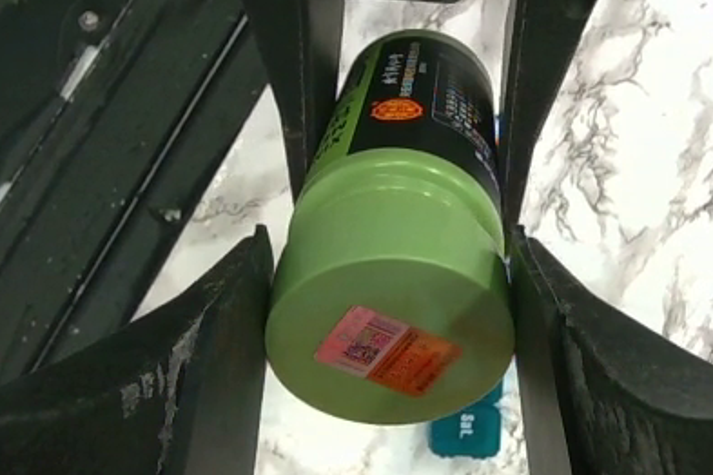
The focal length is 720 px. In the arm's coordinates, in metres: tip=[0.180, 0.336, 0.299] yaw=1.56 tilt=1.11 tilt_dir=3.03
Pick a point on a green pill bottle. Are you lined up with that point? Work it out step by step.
Green pill bottle: pixel (389, 330)
Where the gripper would land, going straight down: (395, 257)
Offset right in the picture ≈ -0.003 m
Offset up in the picture ≈ -0.015 m
Picture right, in the arm's axes = (cos(yaw), sin(yaw)) = (cos(1.56), sin(1.56)) = (0.011, 1.000)
Picture up, in the arm's axes = (-sin(yaw), cos(yaw)) = (-1.000, 0.011)
Move = offset right * picture right + offset up * picture up = -0.003 * (0.011, 1.000) + (-0.015) * (-1.000, 0.011) = (0.015, -0.003) m
Target = tip + move = (0.180, 0.336) + (0.015, -0.003) = (0.195, 0.333) m
Distance to move = sqrt(0.015^2 + (-0.003)^2) = 0.015 m
Lined up (within 0.02 m)? 0.015 < 0.02, so yes
